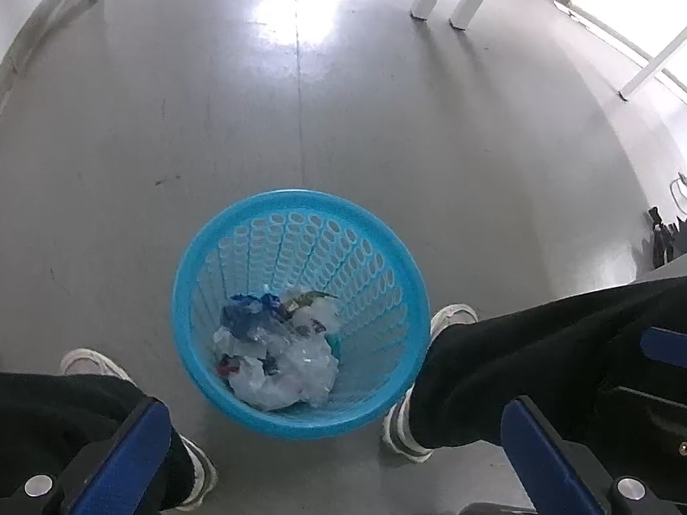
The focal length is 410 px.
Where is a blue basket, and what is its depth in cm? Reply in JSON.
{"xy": [279, 241], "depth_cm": 51.2}
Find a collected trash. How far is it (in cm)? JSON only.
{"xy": [271, 346], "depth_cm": 53.2}
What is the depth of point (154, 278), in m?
0.615
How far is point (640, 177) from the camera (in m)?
1.184
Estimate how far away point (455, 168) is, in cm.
87.6
